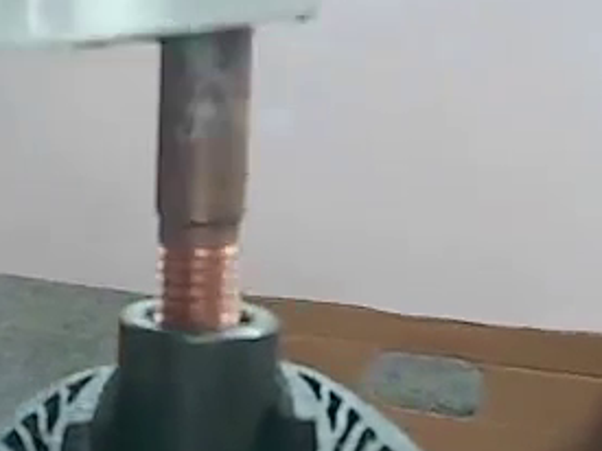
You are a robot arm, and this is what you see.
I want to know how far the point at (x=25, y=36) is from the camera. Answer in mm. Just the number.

71

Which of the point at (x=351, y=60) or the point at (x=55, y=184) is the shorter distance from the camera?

point at (x=351, y=60)

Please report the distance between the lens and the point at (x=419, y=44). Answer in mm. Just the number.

458

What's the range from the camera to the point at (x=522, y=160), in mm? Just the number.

463

